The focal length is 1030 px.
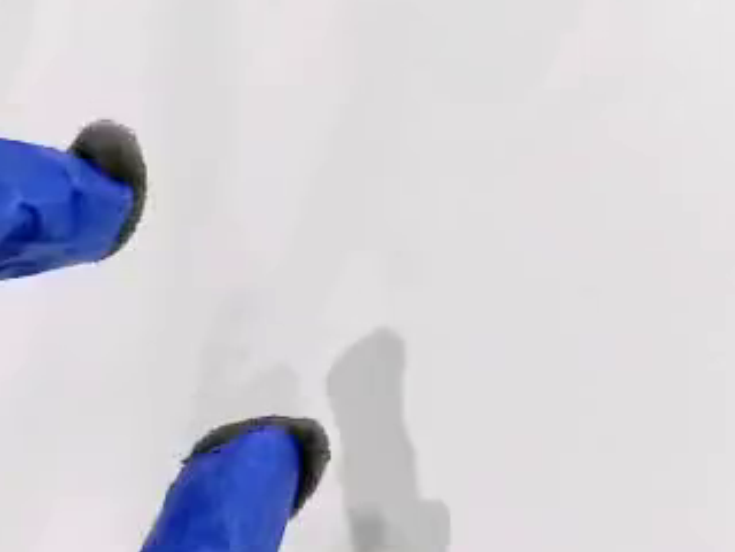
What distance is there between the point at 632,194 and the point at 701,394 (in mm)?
29

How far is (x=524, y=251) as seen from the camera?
14.9cm

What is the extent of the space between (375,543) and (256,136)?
8.3 cm

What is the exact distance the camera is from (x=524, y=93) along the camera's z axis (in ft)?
0.503

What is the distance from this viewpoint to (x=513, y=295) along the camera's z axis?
0.489ft

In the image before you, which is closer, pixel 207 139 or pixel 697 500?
pixel 697 500

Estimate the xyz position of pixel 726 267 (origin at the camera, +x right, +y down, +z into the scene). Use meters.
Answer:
(0.043, -0.001, 0.125)

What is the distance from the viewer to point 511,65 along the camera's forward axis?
0.156 m

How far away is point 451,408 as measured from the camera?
15.4 cm

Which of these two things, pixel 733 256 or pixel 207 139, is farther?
pixel 207 139

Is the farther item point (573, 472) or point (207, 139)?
point (207, 139)

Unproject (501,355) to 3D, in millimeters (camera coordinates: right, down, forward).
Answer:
(19, 11, 149)

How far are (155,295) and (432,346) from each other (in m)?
0.082

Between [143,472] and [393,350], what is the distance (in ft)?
0.237

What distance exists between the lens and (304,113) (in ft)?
0.623

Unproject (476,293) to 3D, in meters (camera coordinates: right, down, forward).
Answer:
(0.016, 0.003, 0.154)

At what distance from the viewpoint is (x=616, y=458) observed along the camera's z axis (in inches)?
5.16

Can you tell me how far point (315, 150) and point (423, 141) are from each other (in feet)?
0.088

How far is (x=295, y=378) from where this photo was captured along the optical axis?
18.0 centimetres

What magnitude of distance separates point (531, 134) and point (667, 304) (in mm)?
35

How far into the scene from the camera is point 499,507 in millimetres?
143
